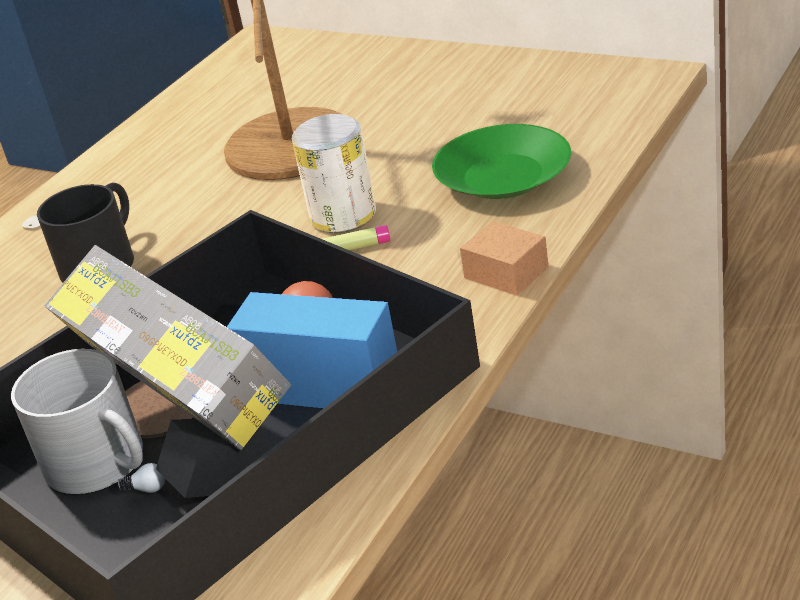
The camera is separated from the box @ (317,341) by 1.14 m.
The mug @ (81,433) and the can @ (334,173) are 0.42 m apart.
The can @ (334,173) is at a depth of 1.39 m.
Of the surface at (61,240) and the mug @ (81,433), nearest the camera position is the mug @ (81,433).
